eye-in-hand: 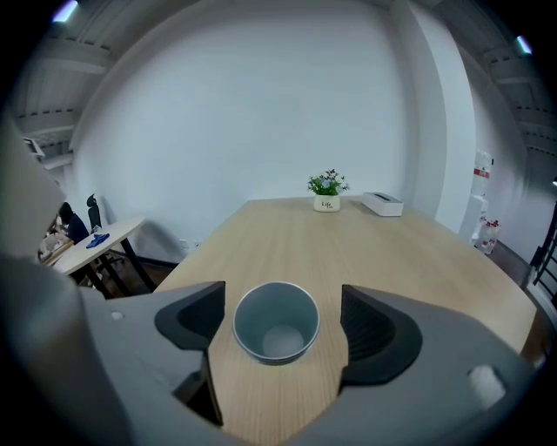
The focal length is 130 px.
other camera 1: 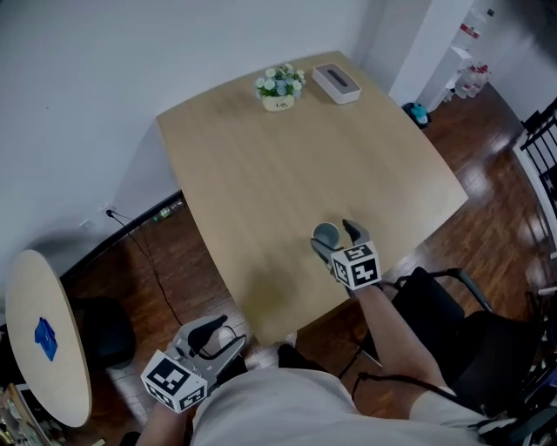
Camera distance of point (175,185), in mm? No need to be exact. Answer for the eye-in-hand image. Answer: From the look of it, point (175,185) is 904 mm from the camera.
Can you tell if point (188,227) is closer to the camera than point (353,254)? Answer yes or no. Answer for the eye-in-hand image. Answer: no
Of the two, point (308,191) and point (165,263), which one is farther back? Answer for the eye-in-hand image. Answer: Looking at point (308,191) and point (165,263), the one further back is point (165,263).
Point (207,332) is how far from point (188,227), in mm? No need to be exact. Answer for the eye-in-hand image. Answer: The direct distance between point (188,227) and point (207,332) works out to 1267 mm.
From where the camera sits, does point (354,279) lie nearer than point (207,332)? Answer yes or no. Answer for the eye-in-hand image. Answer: no
